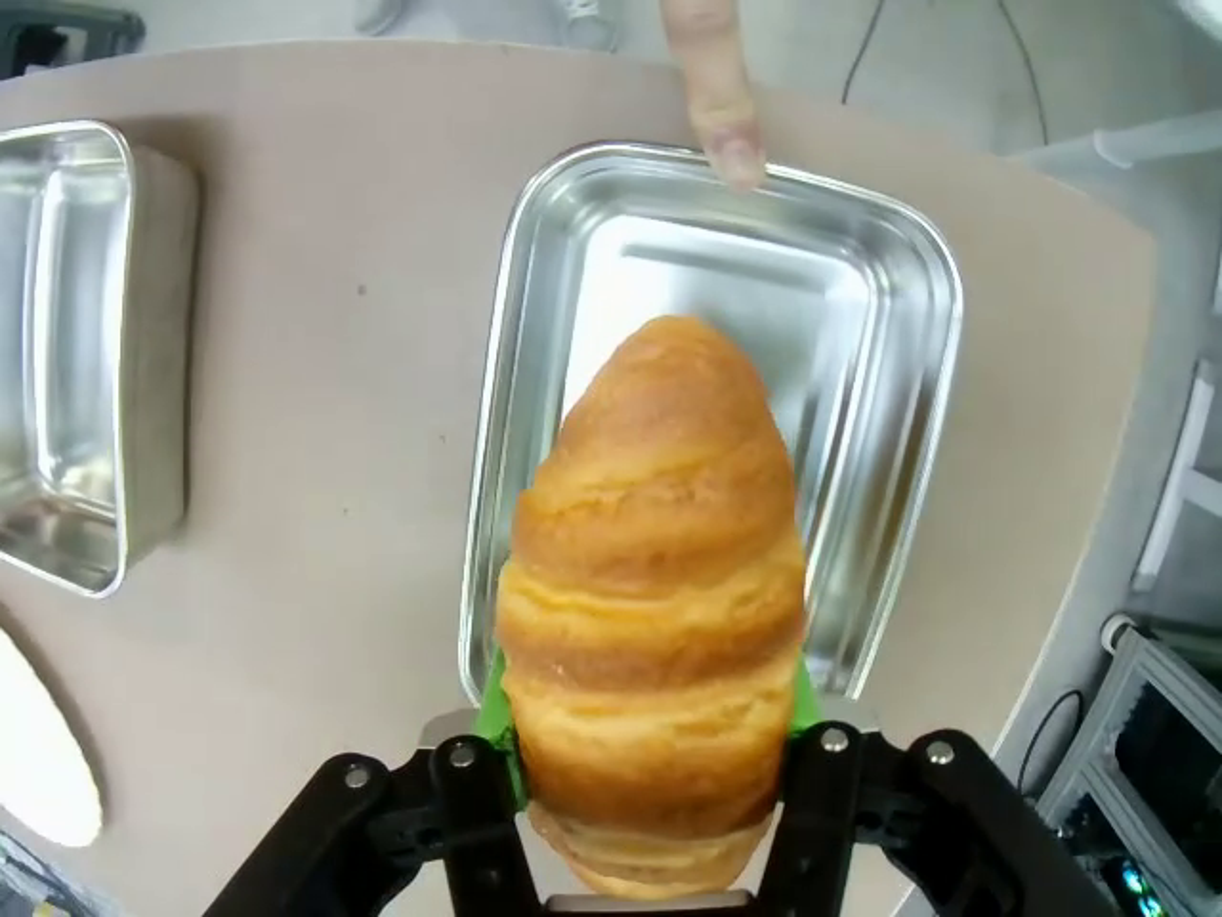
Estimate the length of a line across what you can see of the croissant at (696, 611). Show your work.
True span ≈ 5.1 cm
Opposite edges: (498, 587), (804, 624)
Span in the image = sqrt((804 - 498)^2 + (624 - 587)^2) = 308 px
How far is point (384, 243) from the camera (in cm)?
23.0
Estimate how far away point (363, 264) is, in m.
0.233
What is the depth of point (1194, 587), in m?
1.147
